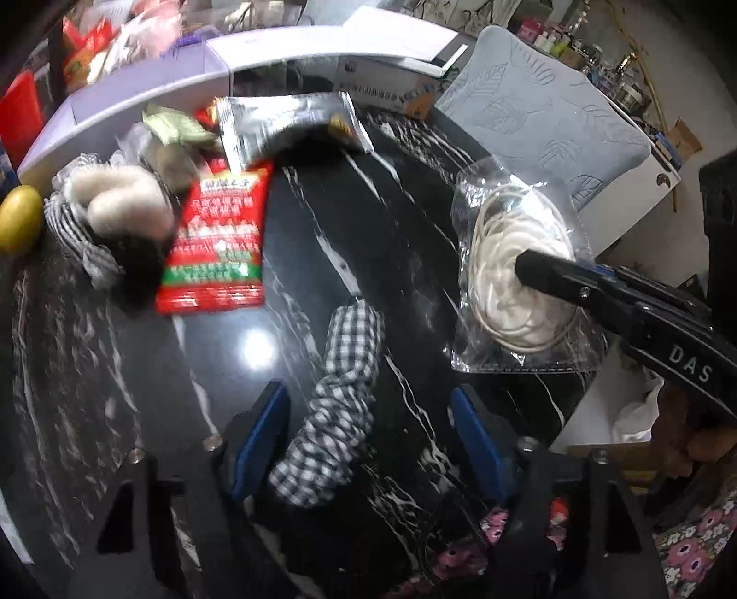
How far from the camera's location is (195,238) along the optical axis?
0.13 m

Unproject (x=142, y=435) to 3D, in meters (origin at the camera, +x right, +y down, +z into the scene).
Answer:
(-0.107, 0.059, 0.093)

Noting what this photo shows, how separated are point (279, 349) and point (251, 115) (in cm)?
16.6

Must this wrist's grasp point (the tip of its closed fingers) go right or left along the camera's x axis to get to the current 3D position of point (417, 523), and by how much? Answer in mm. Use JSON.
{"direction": "right", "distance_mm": 25}

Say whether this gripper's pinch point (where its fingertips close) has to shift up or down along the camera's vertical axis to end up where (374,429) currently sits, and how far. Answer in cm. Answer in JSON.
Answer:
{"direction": "down", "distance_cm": 2.1}

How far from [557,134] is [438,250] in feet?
1.59

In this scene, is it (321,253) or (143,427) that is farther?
(321,253)

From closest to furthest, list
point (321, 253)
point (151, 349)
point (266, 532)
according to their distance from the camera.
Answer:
point (266, 532) < point (151, 349) < point (321, 253)

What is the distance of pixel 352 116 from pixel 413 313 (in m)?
0.18

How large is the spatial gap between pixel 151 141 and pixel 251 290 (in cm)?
13.0

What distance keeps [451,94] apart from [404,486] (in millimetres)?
709

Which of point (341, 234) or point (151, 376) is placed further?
point (341, 234)

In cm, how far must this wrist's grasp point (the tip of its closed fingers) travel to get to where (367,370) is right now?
2.0

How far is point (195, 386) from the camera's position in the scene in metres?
0.11

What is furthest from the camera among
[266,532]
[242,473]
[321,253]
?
[321,253]

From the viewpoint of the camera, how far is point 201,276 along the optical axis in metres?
0.13

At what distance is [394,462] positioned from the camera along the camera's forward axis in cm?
12.1

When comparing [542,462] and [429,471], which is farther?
[429,471]

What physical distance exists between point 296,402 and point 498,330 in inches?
4.17

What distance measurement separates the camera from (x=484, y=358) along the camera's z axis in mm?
137

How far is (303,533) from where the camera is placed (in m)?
0.10

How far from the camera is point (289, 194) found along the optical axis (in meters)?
0.18

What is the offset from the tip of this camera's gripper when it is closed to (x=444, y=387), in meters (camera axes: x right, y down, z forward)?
(0.042, 0.006, 0.014)

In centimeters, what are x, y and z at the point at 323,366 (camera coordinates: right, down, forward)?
(-2.1, 2.7, 13.4)

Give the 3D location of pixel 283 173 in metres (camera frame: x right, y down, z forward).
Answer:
(-0.061, -0.102, 0.185)

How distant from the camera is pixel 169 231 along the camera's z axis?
0.12 m

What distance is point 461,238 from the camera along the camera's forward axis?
154 millimetres
